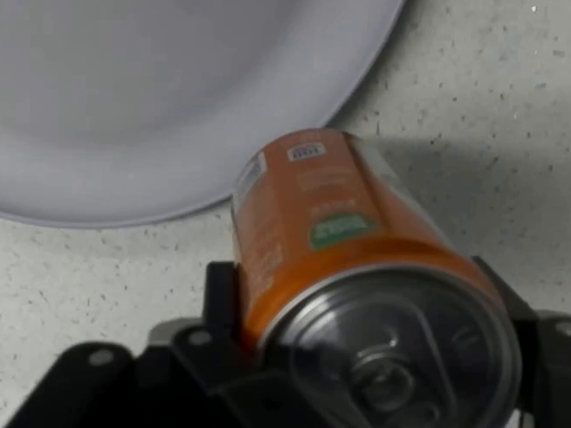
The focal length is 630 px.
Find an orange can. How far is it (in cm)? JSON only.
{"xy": [371, 309], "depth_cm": 12.5}
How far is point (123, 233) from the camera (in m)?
0.290
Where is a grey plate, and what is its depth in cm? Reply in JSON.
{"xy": [64, 64], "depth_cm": 25.4}
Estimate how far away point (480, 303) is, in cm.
12.5
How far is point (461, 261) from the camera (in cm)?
12.7
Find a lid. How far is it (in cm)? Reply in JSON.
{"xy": [394, 345], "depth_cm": 12.7}
